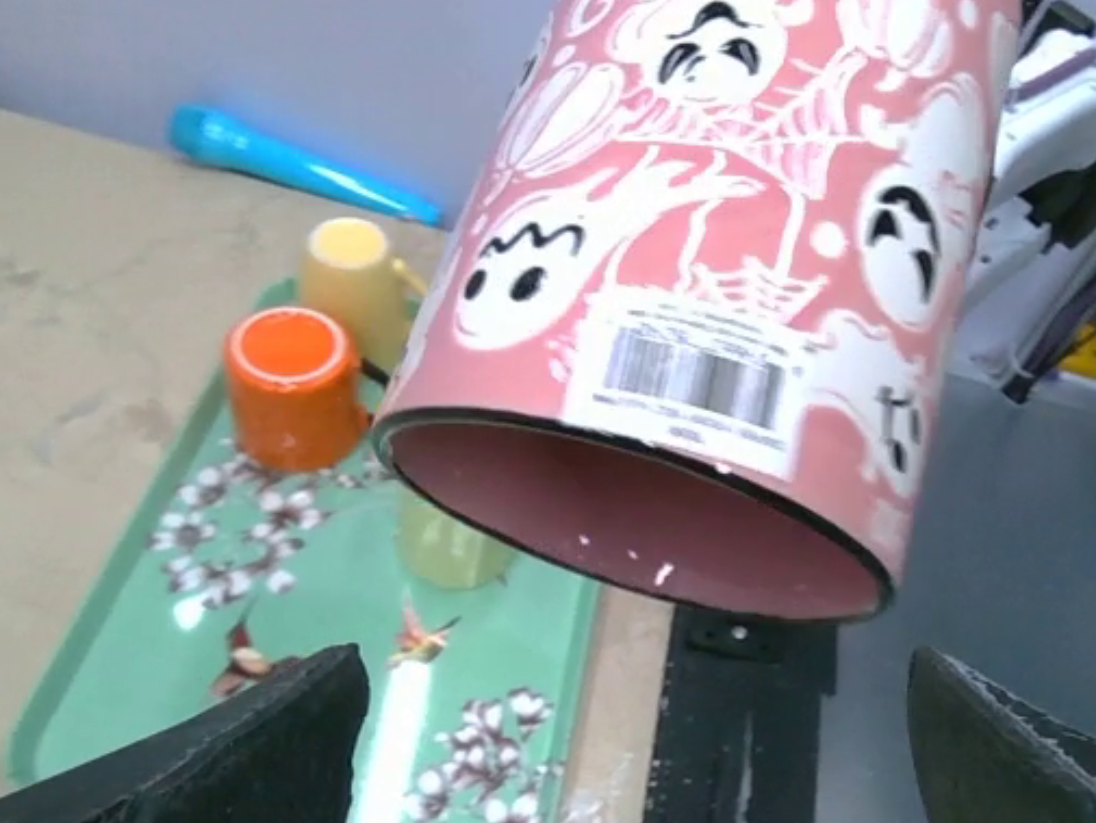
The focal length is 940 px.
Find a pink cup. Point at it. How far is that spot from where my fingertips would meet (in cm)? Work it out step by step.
Where the fingertips would meet: at (634, 667), depth ≈ 14.8 cm
Pink cup: at (660, 407), depth ≈ 11.1 cm
Ahead = object depth - fingertip depth = 11.1 - 14.8 = -3.7 cm
Right of the fingertips ≈ 0.5 cm
Down from the fingertips ≈ -3.7 cm
Straight-line distance = √(ahead² + right² + down²) = √((-3.7)² + 0.5² + (-3.7)²) = 5.3 cm
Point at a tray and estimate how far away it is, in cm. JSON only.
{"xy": [252, 548], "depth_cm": 62.2}
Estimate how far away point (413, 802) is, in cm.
55.7
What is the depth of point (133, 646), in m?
0.568
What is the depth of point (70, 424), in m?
0.644
